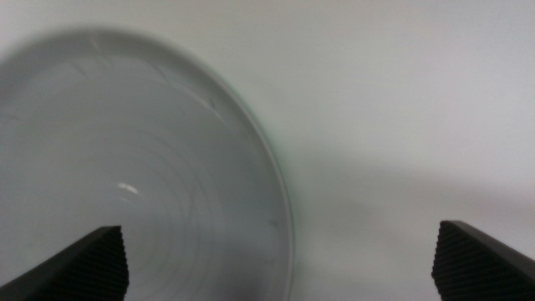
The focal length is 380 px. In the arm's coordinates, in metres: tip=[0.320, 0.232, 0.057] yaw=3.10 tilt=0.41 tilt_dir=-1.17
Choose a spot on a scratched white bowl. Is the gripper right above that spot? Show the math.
Scratched white bowl: pixel (135, 151)
Going straight down, the gripper lands at: (300, 228)
Error right in the image ≈ -0.076 m
Error up in the image ≈ 0.034 m
Image right, in the arm's axes = (cos(yaw), sin(yaw)) = (cos(3.10), sin(3.10)) = (-0.999, 0.042)
Image up, in the arm's axes = (-sin(yaw), cos(yaw)) = (-0.042, -0.999)
Move = error right * image right + error up * image up = -0.076 * (-0.999, 0.042) + 0.034 * (-0.042, -0.999) = (0.074, -0.037) m
New position = tip + move = (0.320, 0.232) + (0.074, -0.037) = (0.394, 0.195) m
Distance to move = sqrt(0.074^2 + (-0.037)^2) = 0.083 m
Lined up (within 0.02 m)? 0.083 >= 0.02, so no
